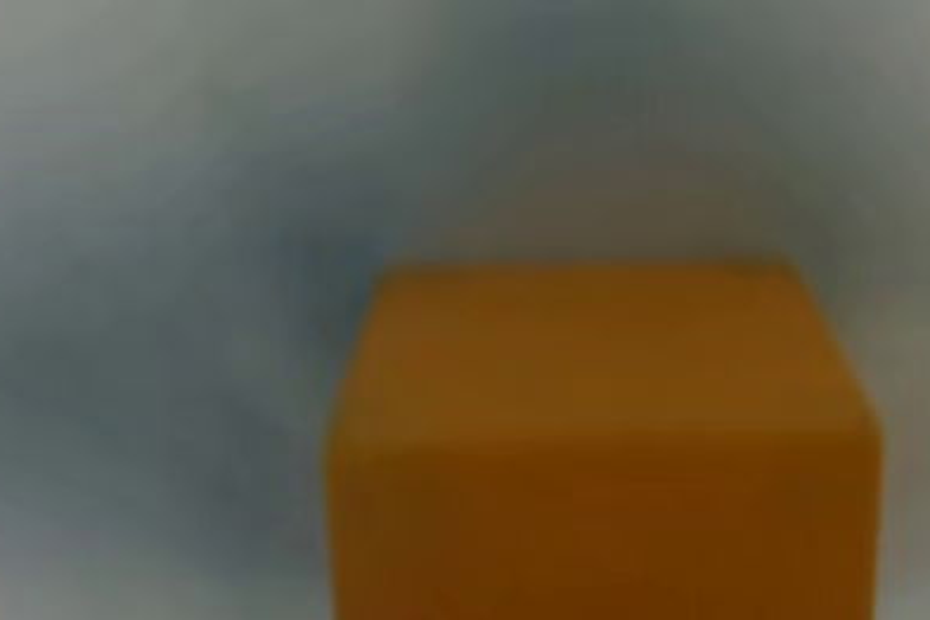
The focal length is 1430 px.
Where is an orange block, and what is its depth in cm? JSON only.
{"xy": [597, 554], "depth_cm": 10.5}
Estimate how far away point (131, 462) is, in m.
0.149
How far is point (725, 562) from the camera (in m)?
0.106
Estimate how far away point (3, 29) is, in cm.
13.4
